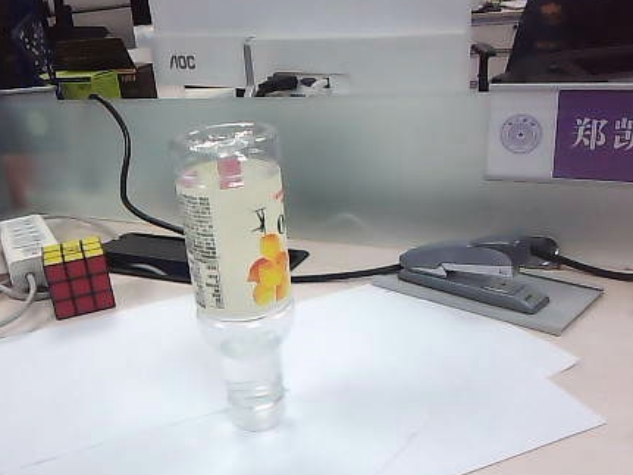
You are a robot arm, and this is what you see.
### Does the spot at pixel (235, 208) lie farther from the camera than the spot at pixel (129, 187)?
No

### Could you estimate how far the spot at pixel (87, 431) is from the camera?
About 459 mm

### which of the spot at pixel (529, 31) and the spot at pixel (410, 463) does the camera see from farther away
The spot at pixel (529, 31)

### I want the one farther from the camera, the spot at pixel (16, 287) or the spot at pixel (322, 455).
The spot at pixel (16, 287)

